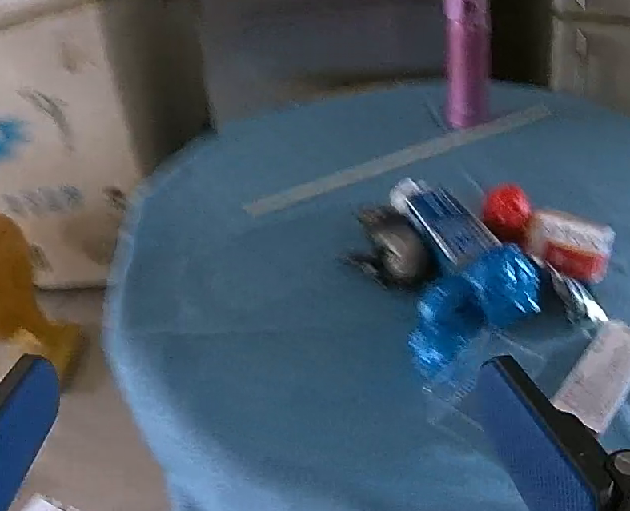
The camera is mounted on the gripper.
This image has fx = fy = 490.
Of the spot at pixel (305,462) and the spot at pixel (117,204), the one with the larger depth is the spot at pixel (117,204).
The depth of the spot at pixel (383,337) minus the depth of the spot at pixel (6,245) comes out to -0.656 m.
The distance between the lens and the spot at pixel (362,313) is 0.416 m.
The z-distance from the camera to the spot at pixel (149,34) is 1.243 m.
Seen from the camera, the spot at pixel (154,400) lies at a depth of 0.358 m.
